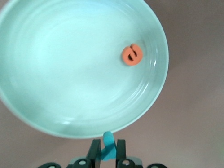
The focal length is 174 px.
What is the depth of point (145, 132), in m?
0.307
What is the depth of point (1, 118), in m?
0.238
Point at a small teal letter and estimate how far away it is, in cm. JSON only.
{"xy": [108, 142], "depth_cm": 15.0}
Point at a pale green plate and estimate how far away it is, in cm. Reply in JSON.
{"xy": [43, 68], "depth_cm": 21.0}
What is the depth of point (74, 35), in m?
0.199
